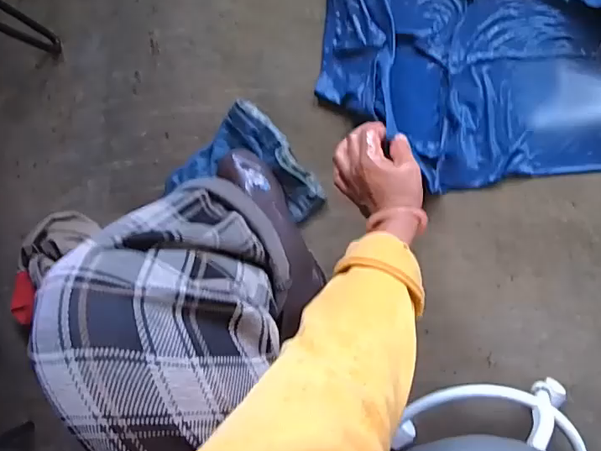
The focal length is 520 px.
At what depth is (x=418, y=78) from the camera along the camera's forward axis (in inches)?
26.60

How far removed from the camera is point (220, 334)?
35.0 cm

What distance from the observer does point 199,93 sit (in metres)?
0.777

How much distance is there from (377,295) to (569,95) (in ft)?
1.356

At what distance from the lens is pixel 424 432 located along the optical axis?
685mm

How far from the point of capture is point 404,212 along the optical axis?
0.532m

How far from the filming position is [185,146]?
0.783 m

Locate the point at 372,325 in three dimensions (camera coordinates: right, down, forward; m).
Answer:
(0.056, 0.081, 0.411)

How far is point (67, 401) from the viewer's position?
0.286 meters

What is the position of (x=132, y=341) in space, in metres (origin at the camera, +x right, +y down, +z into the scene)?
(-0.103, 0.070, 0.295)

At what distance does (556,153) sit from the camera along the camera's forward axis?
0.617m

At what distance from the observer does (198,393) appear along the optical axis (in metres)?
0.313

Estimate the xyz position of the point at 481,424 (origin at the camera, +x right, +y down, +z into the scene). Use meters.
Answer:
(0.229, 0.275, 0.630)
